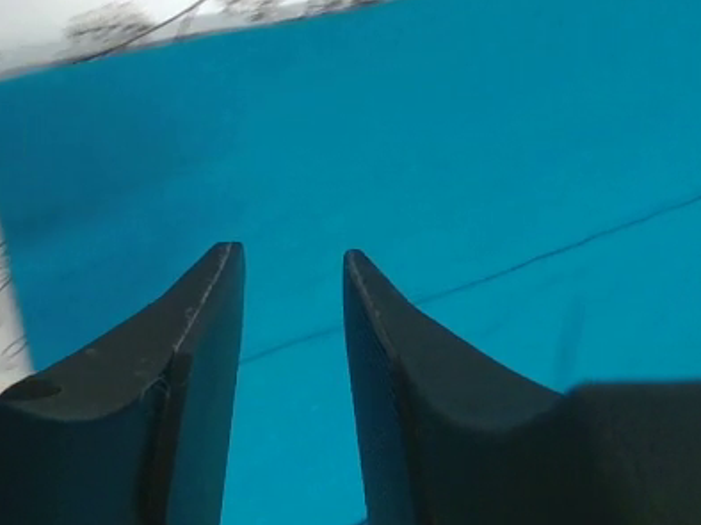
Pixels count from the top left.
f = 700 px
distance left right from fingers to the teal cloth at (602, 153), in m?
=> 0.111 m right, approximately.
How far does the TCP still need to travel forward to reach the level of the teal cloth at (602, 153), in m?
=> About 0.085 m.
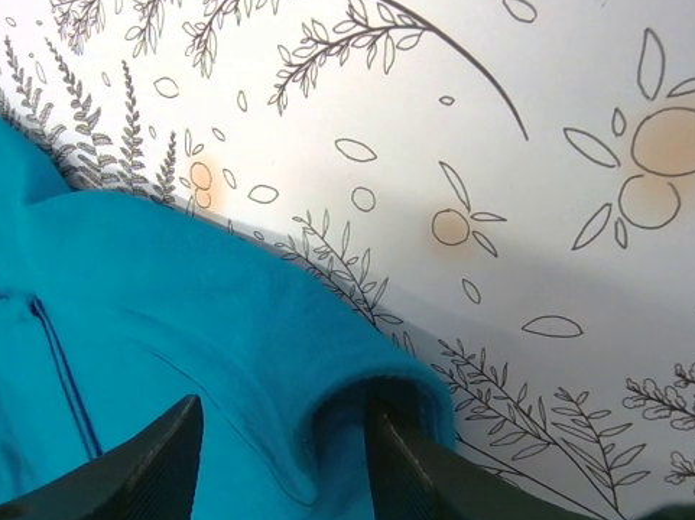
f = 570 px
distance left right from fingers to the cloth at (29, 314), in m?
=> 0.115 m left, approximately.
How far does the TCP still need to travel forward to reach the level of the cloth at (29, 314), in m?
=> About 0.089 m.
